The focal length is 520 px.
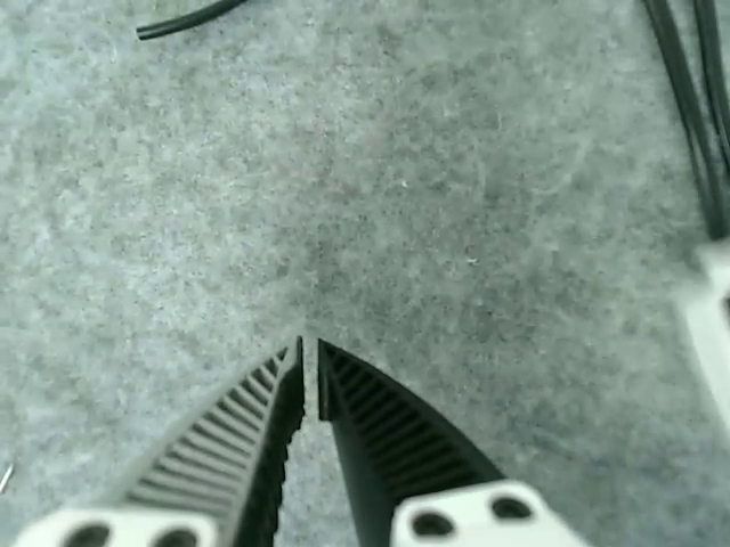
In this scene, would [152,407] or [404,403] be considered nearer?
[404,403]

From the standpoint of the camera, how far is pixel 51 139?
5.15 inches

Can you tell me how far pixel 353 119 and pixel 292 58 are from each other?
0.068 ft

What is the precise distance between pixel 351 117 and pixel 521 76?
0.041 meters

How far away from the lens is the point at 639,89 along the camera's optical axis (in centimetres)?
12.1

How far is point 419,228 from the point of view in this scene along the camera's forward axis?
0.129m

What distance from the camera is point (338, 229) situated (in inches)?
5.10

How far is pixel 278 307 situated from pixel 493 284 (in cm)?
5.4

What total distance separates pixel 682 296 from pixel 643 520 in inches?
2.39

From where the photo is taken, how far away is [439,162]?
128 millimetres

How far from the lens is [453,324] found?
0.131 meters

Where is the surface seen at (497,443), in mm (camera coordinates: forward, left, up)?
(134, -37, -45)

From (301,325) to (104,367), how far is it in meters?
0.051

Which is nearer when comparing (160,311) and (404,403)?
(404,403)

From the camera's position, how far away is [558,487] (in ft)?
0.446

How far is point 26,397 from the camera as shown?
134 mm

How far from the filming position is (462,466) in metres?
0.082

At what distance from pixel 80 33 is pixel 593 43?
0.124 m

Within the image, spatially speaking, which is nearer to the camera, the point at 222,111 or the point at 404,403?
the point at 404,403

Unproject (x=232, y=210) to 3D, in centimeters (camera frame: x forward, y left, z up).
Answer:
(13.0, 3.0, 1.4)

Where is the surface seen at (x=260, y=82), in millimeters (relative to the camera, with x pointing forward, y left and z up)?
(128, 23, 46)
